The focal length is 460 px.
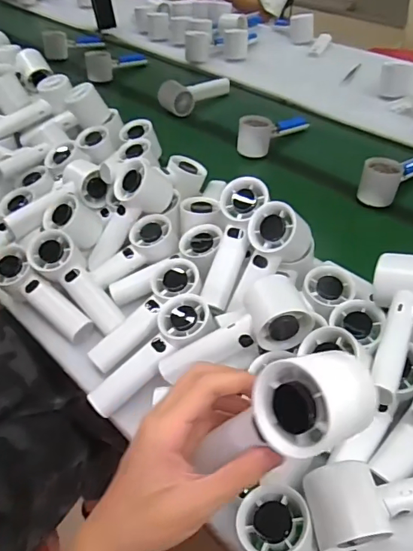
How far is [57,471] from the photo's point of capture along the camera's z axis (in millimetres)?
669

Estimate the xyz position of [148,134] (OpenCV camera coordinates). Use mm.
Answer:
(-97, -236, 800)

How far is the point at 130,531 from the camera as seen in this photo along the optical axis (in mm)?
277

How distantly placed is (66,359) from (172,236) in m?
0.206

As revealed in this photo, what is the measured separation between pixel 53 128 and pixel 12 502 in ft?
1.874

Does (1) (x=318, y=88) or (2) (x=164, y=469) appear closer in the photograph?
(2) (x=164, y=469)

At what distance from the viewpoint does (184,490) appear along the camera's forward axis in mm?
279

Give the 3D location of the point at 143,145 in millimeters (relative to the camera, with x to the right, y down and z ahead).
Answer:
(-98, -205, 749)

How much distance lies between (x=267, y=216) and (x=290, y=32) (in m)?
0.905

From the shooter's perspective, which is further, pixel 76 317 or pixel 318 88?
pixel 318 88

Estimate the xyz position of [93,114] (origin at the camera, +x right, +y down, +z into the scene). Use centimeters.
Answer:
(-19.7, -27.9, 83.7)

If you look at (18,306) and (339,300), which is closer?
(339,300)

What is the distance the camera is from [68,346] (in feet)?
1.808

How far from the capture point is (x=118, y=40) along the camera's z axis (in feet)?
4.584

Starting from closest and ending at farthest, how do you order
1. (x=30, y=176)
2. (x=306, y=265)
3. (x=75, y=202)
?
(x=306, y=265), (x=75, y=202), (x=30, y=176)

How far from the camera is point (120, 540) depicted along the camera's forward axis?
277mm

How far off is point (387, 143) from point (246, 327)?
1.716ft

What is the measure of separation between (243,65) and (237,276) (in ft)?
2.627

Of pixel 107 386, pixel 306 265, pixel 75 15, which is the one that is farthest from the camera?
pixel 75 15

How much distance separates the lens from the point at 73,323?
55.4cm

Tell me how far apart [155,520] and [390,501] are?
0.587ft

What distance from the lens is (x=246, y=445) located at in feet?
0.988

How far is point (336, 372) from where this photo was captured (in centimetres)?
25.8
